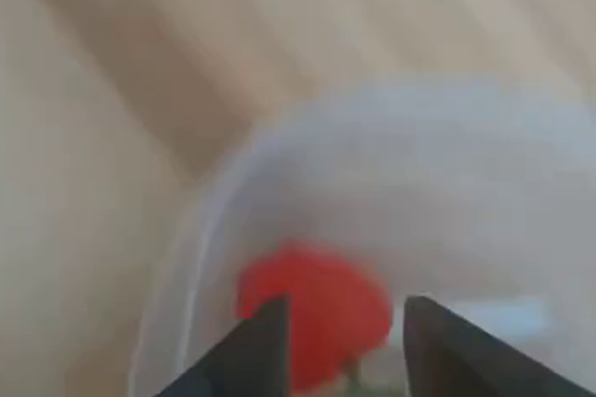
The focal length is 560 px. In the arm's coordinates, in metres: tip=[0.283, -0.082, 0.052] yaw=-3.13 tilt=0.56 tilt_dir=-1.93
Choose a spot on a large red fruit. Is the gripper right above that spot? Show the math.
Large red fruit: at (338, 300)
Going straight down, the gripper lands at: (299, 312)
Offset right in the image ≈ 0.012 m
Offset up in the image ≈ 0.004 m
Image right, in the arm's axes = (cos(yaw), sin(yaw)) = (cos(-3.13), sin(-3.13)) = (-1.000, -0.012)
Image up, in the arm's axes = (-sin(yaw), cos(yaw)) = (0.012, -1.000)
Move = offset right * image right + offset up * image up = 0.012 * (-1.000, -0.012) + 0.004 * (0.012, -1.000) = (-0.012, -0.004) m
Goal = tip + move = (0.283, -0.082) + (-0.012, -0.004) = (0.271, -0.086) m
Distance to move = sqrt((-0.012)^2 + (-0.004)^2) = 0.013 m
Lined up (within 0.02 m)? 0.013 < 0.02, so yes
